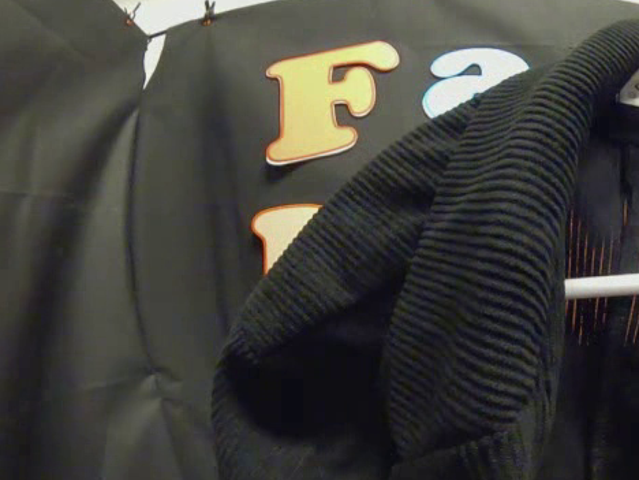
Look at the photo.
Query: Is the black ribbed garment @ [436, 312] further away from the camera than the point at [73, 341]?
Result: no
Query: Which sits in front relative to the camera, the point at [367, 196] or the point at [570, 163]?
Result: point at [570, 163]
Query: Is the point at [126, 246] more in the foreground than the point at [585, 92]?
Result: no
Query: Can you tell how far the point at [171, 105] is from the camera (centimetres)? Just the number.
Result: 113.4
